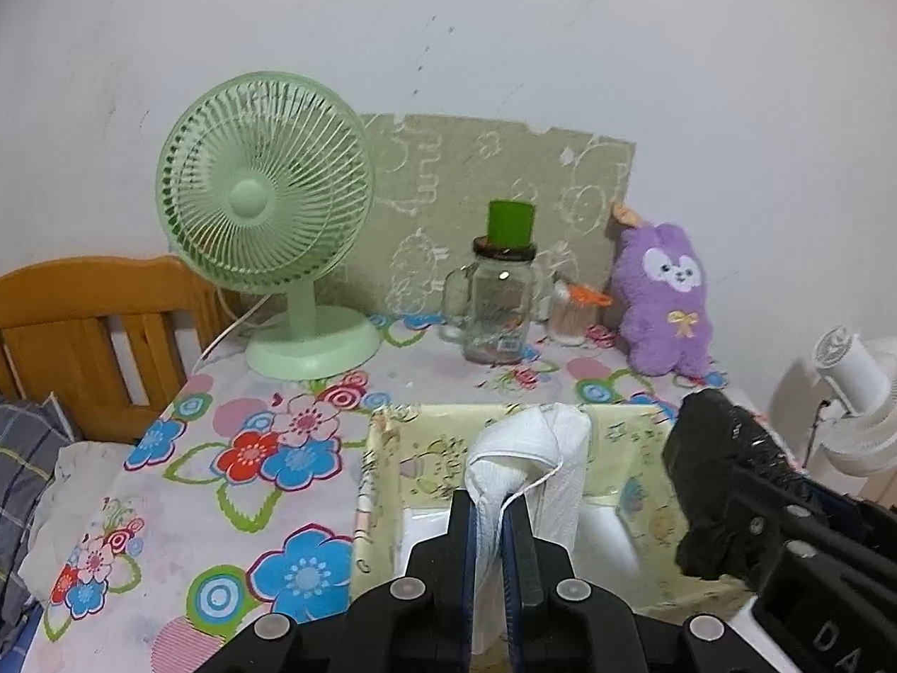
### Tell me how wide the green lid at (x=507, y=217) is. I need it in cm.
About 4.7 cm.

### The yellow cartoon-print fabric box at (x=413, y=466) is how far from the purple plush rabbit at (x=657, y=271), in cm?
About 41.0 cm.

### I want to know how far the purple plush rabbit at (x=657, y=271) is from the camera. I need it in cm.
About 51.4 cm.

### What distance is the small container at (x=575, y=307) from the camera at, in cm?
About 53.8 cm.

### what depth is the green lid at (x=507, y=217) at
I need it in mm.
About 434 mm.

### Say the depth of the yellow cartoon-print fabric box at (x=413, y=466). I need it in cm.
About 28.0 cm.

